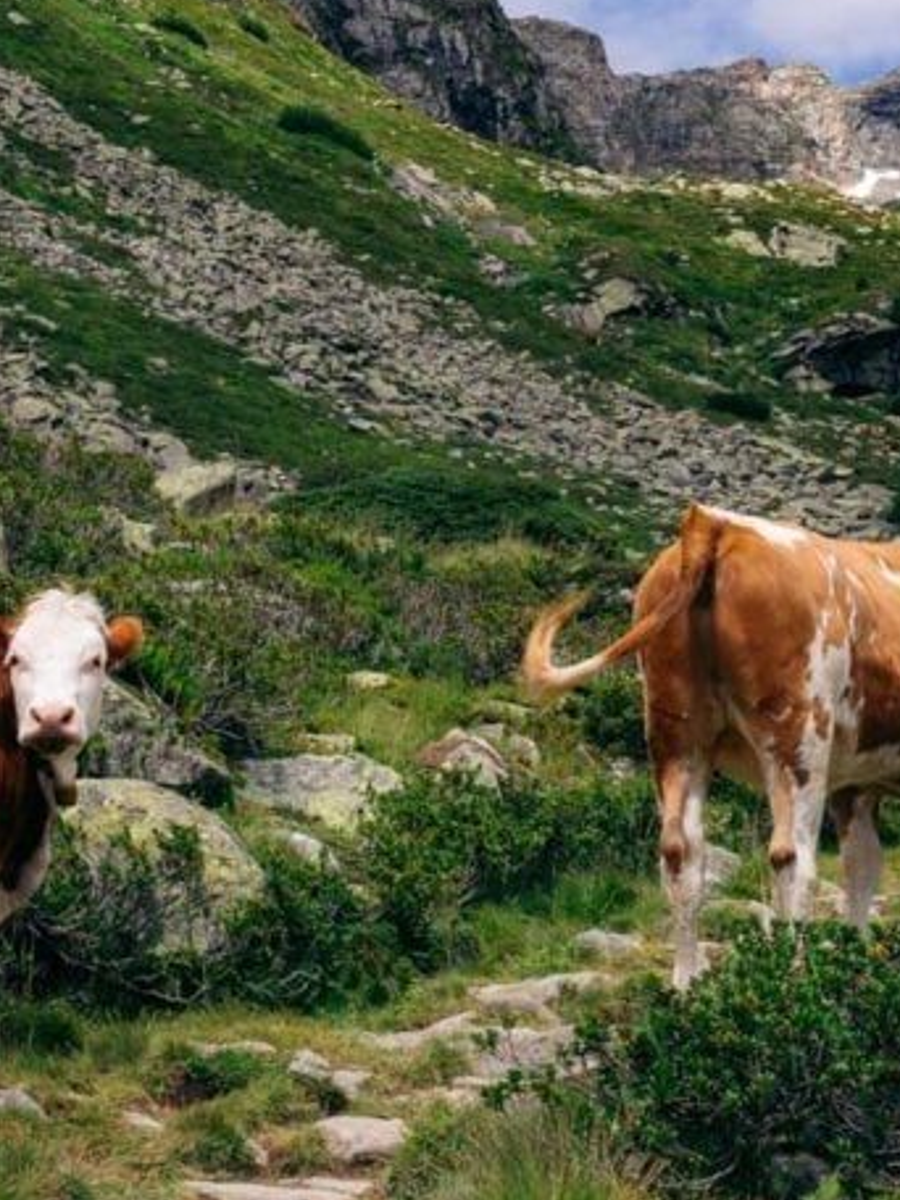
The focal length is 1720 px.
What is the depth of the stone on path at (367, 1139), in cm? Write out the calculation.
Endpoints: (317, 1133), (407, 1133)
Physical size ≈ 38.2 cm
Size in pixels = 407 − 317 = 90 px
Distance = focal length × physical size ÷ size in pixels = 1720 × 38.2 ÷ 90 = 730.0 cm
